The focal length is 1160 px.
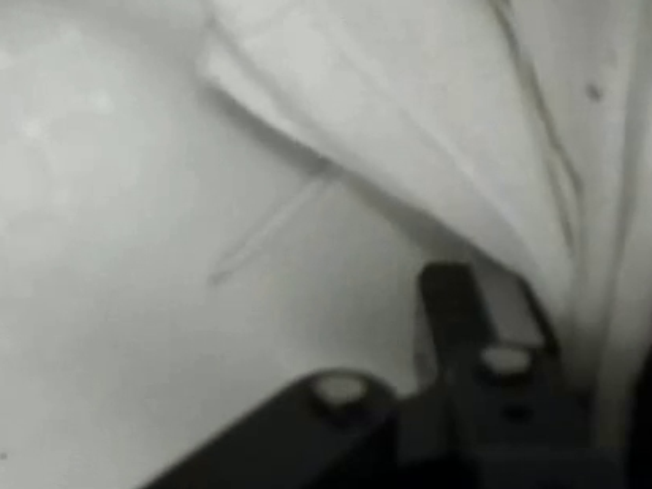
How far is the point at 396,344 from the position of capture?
7.70 inches

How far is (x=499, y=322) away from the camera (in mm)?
147

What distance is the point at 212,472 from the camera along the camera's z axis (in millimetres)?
108

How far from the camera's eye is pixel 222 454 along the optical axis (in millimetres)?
111

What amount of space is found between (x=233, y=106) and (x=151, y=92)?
1.3 cm

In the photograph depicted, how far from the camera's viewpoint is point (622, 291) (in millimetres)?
147

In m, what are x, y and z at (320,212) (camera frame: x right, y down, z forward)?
(-0.001, -0.005, 0.188)

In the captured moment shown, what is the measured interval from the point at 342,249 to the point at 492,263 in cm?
3.3

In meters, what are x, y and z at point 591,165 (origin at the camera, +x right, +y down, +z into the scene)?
(0.034, -0.010, 0.148)

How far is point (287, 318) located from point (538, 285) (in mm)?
51

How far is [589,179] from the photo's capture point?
14.8 centimetres

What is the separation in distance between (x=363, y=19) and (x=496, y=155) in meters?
0.026

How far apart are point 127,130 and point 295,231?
3.1 cm

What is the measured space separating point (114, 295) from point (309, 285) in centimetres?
3.2

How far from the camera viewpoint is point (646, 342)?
141 millimetres

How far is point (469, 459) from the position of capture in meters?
0.112

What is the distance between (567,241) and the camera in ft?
0.509

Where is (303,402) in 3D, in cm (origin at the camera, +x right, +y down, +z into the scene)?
(-0.2, 1.6, 11.9)
